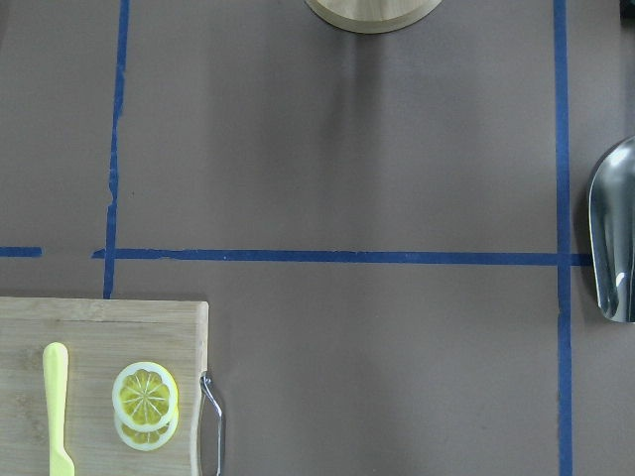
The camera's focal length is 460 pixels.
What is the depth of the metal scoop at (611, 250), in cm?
35.4
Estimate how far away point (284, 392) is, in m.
0.401
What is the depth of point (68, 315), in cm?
41.7
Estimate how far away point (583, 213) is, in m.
0.376
